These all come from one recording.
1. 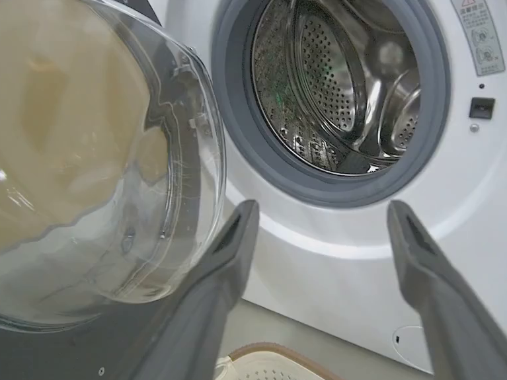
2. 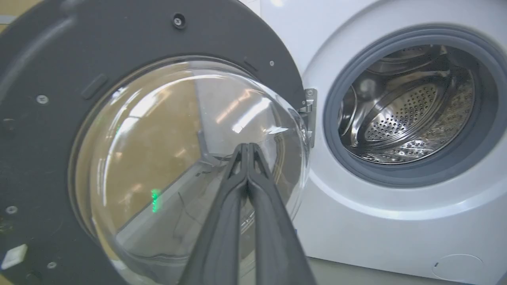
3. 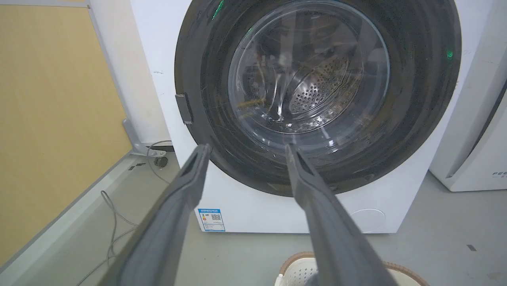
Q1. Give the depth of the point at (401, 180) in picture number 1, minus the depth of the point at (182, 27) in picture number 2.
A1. 18.1 cm

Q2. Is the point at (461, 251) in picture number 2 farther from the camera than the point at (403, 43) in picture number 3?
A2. Yes

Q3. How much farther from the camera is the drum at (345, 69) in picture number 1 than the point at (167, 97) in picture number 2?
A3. 55.2 cm

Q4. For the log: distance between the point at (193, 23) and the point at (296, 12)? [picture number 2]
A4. Roughly 23.7 cm

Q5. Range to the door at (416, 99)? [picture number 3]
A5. Roughly 32.7 cm

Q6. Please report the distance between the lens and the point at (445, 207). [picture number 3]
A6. Roughly 64.6 cm

